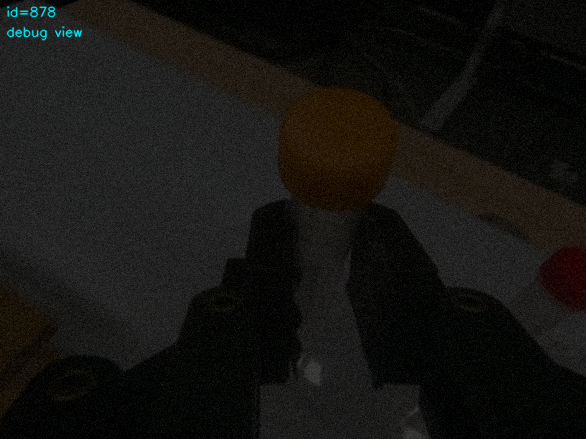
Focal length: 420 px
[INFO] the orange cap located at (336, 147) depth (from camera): 5.8cm
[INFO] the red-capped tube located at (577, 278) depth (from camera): 14.1cm
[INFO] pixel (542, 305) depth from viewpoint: 15.4cm
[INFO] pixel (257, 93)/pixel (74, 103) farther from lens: Pixel (257, 93)
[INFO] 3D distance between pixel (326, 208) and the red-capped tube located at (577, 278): 12.0cm
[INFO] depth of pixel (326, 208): 6.4cm
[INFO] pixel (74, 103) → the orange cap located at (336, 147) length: 37.4cm
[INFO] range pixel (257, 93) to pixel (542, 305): 34.7cm
